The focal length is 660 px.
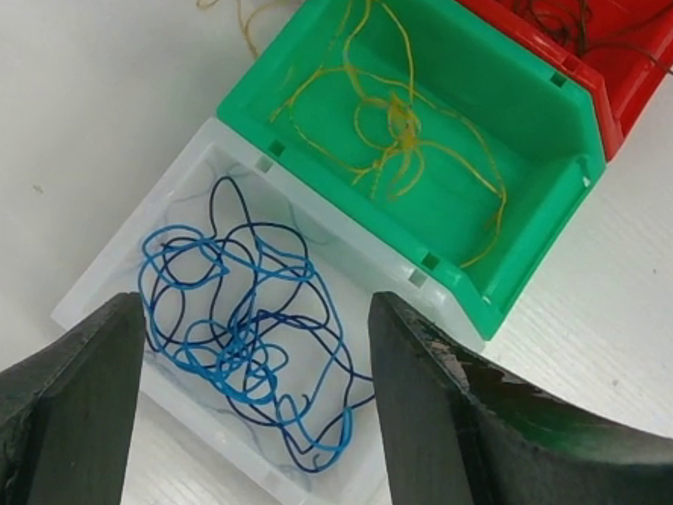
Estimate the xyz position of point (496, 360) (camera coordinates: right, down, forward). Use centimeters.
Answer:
(9.0, 6.1, 38.9)

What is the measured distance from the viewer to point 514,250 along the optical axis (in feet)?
1.148

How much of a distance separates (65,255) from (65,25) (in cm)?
14.3

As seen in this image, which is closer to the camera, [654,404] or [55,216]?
[55,216]

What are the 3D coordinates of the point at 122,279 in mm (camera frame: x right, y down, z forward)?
(-104, 13, 310)

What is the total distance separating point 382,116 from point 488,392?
319mm

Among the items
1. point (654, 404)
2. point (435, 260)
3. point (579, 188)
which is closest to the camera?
point (435, 260)

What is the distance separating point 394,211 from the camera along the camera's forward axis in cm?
38.8

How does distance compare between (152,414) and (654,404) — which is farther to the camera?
(654,404)

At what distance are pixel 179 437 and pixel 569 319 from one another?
23.3 cm

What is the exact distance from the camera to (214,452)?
0.362 m

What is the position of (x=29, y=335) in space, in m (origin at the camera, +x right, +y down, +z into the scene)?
(-0.174, 0.048, 0.357)

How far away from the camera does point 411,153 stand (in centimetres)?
39.4

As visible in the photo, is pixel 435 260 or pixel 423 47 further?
pixel 423 47

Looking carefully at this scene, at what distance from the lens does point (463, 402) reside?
8.8cm

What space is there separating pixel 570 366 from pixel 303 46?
0.235 meters

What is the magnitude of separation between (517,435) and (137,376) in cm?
8.9

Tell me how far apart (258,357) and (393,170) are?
134 millimetres

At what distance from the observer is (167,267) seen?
360 millimetres

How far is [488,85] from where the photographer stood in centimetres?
35.7

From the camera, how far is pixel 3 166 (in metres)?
0.366

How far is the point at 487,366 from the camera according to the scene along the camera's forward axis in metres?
0.103

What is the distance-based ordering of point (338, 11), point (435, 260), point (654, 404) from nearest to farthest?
point (435, 260), point (338, 11), point (654, 404)
